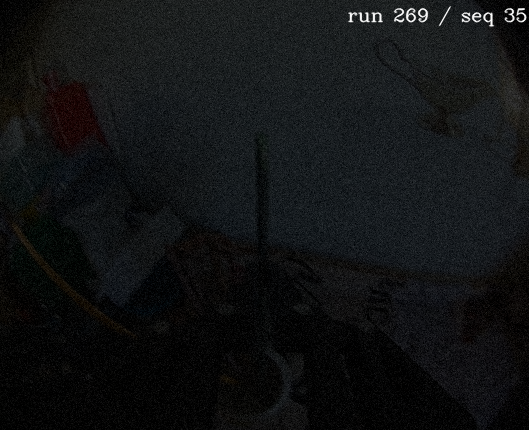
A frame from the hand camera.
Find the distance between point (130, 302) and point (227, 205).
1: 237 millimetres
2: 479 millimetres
1
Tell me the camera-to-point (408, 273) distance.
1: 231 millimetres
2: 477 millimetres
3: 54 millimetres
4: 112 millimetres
1
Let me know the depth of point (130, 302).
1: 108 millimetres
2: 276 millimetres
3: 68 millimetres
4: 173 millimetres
2
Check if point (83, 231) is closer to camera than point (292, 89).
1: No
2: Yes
1
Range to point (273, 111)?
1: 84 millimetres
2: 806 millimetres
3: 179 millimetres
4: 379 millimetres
3
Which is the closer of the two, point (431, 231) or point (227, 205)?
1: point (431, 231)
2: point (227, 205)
1
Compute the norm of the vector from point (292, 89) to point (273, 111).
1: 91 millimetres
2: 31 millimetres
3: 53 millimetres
2
